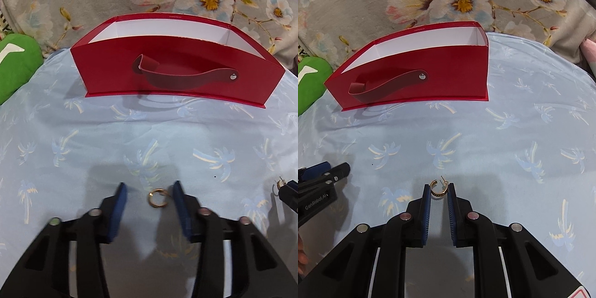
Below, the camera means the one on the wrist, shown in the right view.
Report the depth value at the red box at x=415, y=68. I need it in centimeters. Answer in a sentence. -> I'd estimate 18.1 centimeters.
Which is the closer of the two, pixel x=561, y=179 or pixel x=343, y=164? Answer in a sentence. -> I'd say pixel x=561, y=179.
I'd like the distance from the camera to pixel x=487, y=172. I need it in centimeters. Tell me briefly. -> Roughly 14.3 centimeters from the viewpoint.
